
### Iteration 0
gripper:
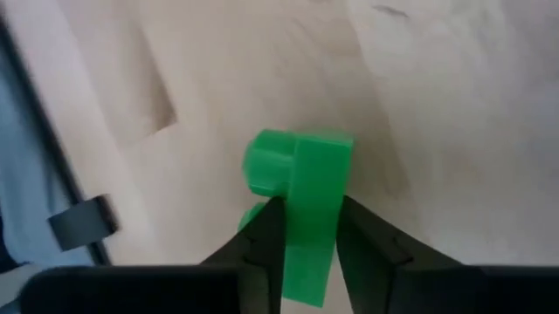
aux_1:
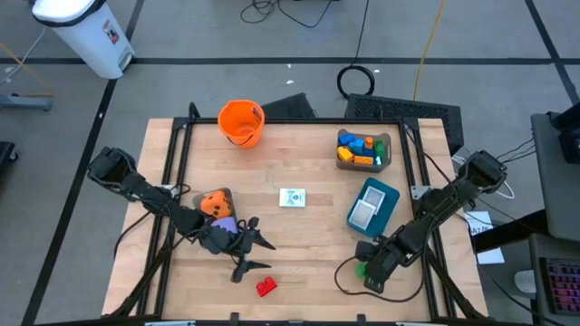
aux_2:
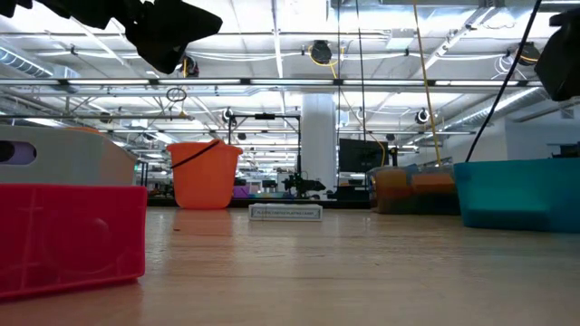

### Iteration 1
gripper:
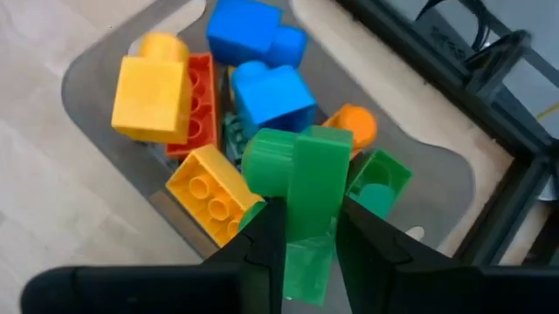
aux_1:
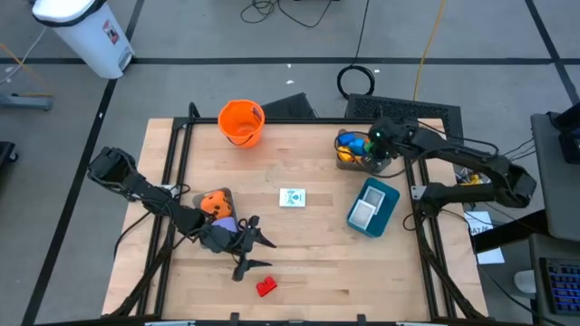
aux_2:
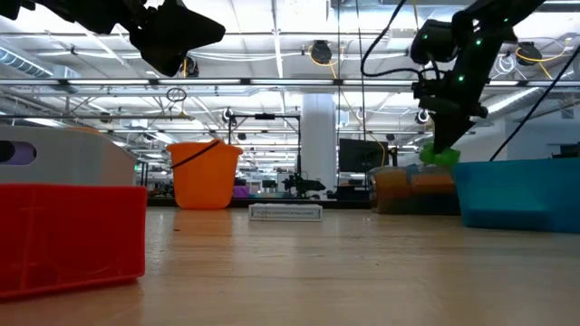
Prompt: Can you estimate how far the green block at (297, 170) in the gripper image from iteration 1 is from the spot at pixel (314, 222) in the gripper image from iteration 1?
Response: 2.0 cm

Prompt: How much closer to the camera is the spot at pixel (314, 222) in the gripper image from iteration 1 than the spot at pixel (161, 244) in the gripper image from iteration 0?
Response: 6.7 cm

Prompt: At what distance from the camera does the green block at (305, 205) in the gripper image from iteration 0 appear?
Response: 9.4 cm

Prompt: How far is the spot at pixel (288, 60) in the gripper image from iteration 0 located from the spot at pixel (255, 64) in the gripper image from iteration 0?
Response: 1.5 cm

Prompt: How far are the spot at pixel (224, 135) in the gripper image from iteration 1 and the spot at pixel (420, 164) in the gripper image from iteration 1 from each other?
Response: 16.7 cm

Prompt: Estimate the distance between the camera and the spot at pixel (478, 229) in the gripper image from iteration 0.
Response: 10.8 cm

